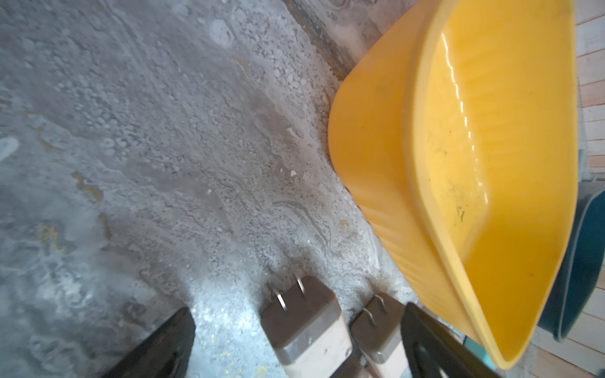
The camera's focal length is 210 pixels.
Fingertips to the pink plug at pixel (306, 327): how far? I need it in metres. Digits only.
0.017
